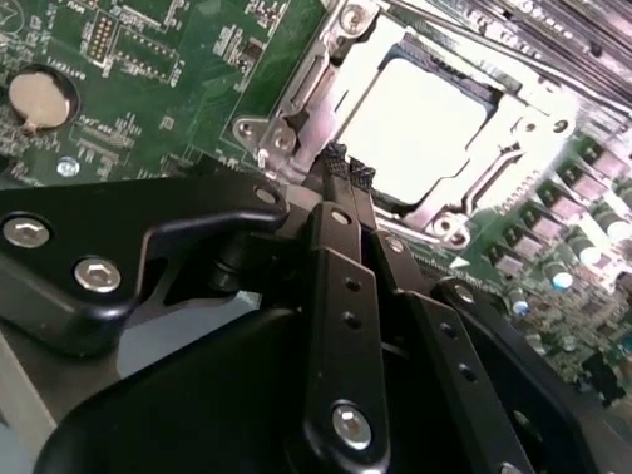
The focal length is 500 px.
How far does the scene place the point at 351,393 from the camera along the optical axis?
0.07 metres

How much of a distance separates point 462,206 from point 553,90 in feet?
0.16

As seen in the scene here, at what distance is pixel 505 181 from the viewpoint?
7.19 inches

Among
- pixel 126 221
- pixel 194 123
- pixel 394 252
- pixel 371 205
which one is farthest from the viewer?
pixel 194 123

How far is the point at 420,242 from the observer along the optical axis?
0.20 metres

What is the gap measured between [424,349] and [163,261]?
0.05 meters

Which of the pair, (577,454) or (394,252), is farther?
(394,252)

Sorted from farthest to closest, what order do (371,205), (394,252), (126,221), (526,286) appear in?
(526,286), (371,205), (394,252), (126,221)

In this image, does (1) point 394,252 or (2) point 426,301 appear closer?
(2) point 426,301

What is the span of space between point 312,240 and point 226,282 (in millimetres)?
21

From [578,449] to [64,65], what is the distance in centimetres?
17.5

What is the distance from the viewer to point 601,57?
0.518 feet

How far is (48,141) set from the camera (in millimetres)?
176

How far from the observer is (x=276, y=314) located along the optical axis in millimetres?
88

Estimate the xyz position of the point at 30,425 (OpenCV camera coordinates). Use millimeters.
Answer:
(-38, 25, 65)

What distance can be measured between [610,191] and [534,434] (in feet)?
0.42

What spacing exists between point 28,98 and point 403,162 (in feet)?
0.42

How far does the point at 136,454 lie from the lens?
0.06 meters

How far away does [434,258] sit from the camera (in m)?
0.21

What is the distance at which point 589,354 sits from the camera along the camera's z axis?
241mm

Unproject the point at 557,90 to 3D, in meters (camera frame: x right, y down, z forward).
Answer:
(0.079, -0.048, 0.163)

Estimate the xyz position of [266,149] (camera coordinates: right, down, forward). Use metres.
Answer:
(-0.017, -0.031, 0.173)

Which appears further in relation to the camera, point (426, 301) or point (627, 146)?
point (627, 146)
